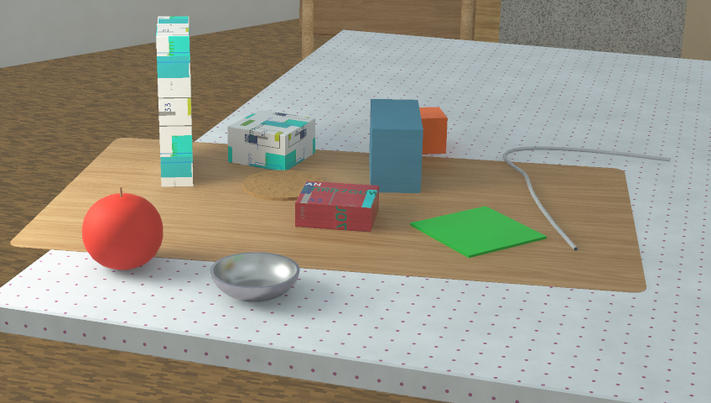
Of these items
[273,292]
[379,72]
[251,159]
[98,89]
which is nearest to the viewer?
[273,292]

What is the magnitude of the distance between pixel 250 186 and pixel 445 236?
258mm

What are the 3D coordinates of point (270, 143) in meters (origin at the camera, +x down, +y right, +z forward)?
(-0.070, -0.103, 1.535)

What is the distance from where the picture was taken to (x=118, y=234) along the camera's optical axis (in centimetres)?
121.6

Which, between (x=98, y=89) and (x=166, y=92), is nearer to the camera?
(x=166, y=92)

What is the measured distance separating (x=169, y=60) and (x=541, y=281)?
19.31 inches

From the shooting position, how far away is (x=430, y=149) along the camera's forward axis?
1615 mm

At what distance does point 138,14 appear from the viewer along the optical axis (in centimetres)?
518.9

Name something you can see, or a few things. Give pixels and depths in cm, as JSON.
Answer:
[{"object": "box", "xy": [271, 140], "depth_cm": 153.4}]

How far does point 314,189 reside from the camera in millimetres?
1402

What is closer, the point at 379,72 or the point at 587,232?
the point at 587,232

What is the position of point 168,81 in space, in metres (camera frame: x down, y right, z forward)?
(-0.135, -0.211, 1.438)

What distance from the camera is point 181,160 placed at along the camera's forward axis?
4.831ft

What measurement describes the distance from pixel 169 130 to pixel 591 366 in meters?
0.597

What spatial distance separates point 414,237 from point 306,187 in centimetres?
13.9

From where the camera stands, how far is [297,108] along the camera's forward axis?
1.795 m

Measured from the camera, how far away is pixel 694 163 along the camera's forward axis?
1.606m

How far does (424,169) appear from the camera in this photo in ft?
5.123
